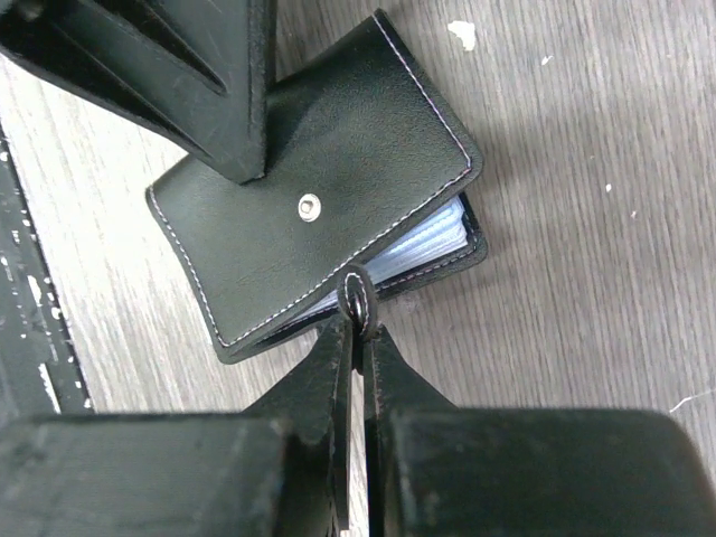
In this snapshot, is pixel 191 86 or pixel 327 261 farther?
pixel 327 261

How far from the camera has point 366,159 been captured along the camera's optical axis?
142 millimetres

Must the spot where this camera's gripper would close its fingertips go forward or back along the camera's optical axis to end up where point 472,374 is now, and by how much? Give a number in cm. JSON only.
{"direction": "forward", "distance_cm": 2.7}

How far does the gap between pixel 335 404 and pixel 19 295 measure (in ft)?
0.67

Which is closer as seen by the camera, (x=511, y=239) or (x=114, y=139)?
(x=511, y=239)

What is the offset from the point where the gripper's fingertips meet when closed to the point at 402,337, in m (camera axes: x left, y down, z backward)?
(-0.016, 0.006, -0.030)

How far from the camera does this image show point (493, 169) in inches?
6.33

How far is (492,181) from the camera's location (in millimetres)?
162

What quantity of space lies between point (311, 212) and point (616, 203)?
98 millimetres

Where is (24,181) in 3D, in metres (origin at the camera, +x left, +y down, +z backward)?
(0.143, -0.037, -0.209)

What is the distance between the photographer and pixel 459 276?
170 millimetres

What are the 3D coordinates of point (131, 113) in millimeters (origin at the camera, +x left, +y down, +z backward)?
(56, -38, -121)

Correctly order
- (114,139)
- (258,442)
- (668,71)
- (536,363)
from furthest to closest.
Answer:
1. (114,139)
2. (536,363)
3. (668,71)
4. (258,442)

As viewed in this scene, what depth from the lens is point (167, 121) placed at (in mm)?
127

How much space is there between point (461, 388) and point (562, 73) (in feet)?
0.37

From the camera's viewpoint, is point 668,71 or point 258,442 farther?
point 668,71

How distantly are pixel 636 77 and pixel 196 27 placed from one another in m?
0.13

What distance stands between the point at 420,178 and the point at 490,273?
1.99 inches

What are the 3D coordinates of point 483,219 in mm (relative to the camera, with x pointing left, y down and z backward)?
(-43, -17, -165)

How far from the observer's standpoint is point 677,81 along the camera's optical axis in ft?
0.47

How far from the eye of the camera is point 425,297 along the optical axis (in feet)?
0.57

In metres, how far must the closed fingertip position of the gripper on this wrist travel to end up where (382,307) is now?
0.03

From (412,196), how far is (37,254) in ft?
0.58

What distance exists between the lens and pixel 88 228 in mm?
206

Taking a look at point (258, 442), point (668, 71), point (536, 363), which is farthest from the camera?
point (536, 363)

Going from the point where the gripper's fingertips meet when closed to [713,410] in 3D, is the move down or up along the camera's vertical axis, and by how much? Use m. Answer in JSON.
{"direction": "down", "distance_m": 0.028}

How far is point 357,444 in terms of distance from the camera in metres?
0.11
